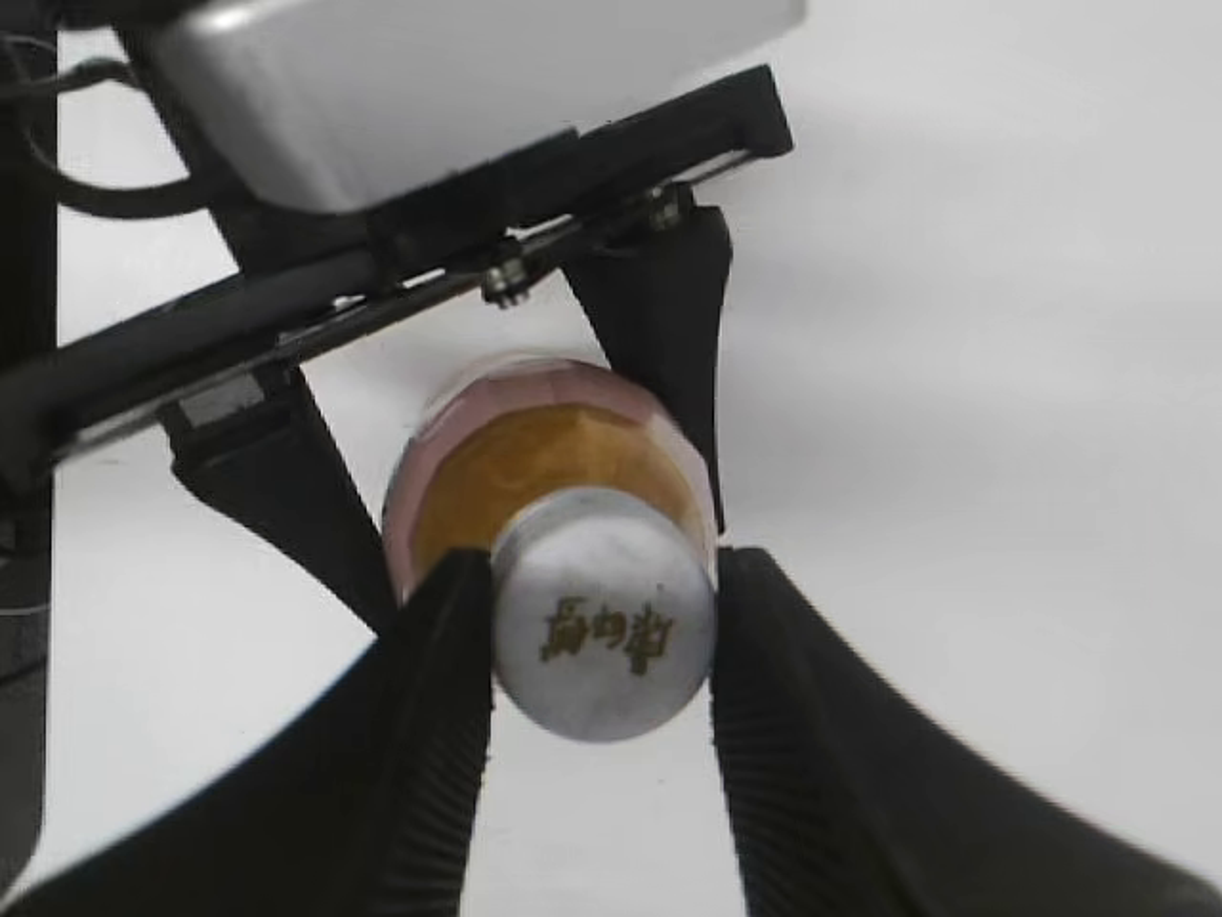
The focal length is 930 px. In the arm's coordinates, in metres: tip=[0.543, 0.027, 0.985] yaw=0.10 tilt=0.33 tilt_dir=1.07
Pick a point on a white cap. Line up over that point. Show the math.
White cap: at (602, 631)
Where the gripper would land: (606, 620)
Error right in the image ≈ -0.003 m
Error up in the image ≈ 0.002 m
Image right, in the arm's axes = (cos(yaw), sin(yaw)) = (cos(0.10), sin(0.10)) = (0.995, 0.100)
Image up, in the arm's axes = (-sin(yaw), cos(yaw)) = (-0.100, 0.995)
Move = error right × image right + error up × image up = -0.003 × (0.995, 0.100) + 0.002 × (-0.100, 0.995) = (-0.003, 0.002) m
Goal = tip + move = (0.543, 0.027) + (-0.003, 0.002) = (0.540, 0.029) m
Length of the move = √((-0.003)² + 0.002²) = 0.004 m
Lined up before moving (within 0.02 m)? 0.004 < 0.02, so yes
